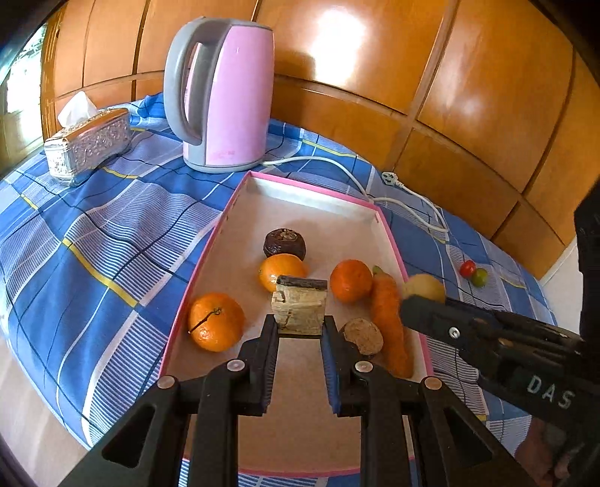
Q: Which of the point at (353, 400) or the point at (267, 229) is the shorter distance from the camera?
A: The point at (353, 400)
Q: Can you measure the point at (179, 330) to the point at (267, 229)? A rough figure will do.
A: 0.15 metres
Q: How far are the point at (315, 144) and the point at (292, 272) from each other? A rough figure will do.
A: 0.38 metres
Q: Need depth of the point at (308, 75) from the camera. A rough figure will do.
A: 0.37 metres
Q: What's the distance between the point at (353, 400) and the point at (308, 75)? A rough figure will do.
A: 0.53 metres
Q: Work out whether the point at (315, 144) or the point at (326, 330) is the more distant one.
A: The point at (315, 144)
